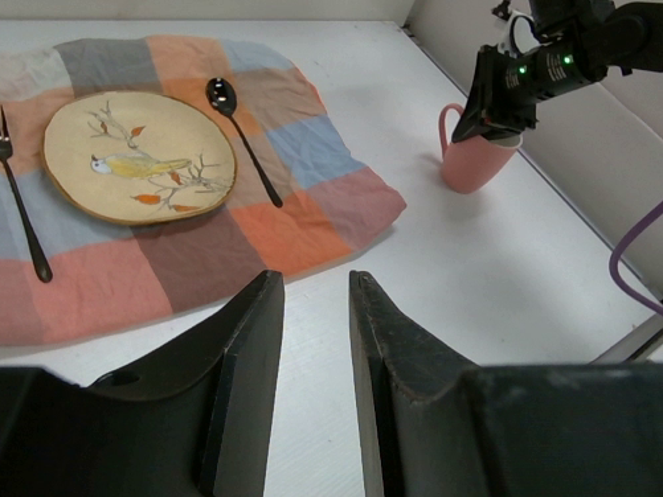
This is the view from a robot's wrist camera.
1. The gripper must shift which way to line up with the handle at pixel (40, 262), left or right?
Left, no doubt.
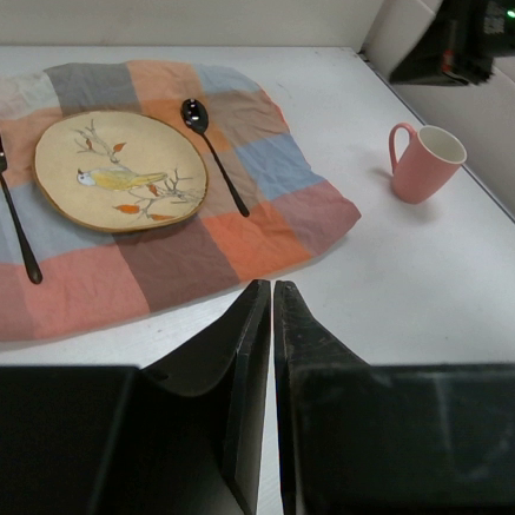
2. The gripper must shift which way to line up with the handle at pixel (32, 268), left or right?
Left, no doubt.
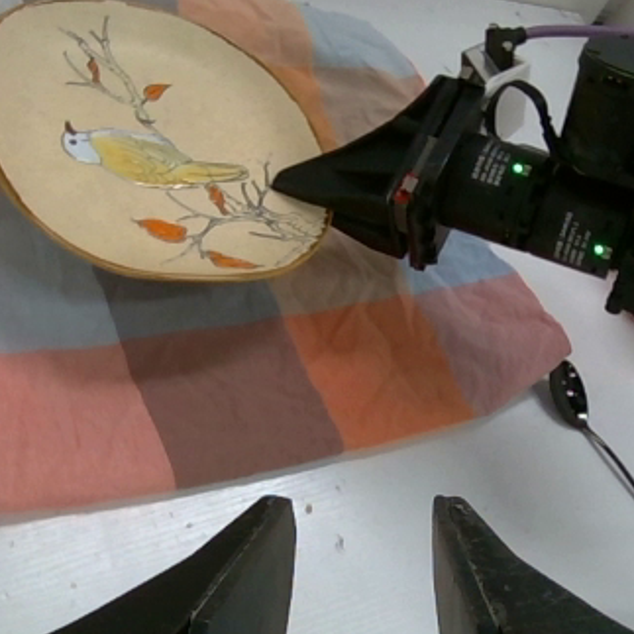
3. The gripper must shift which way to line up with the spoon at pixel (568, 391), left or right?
Right, no doubt.
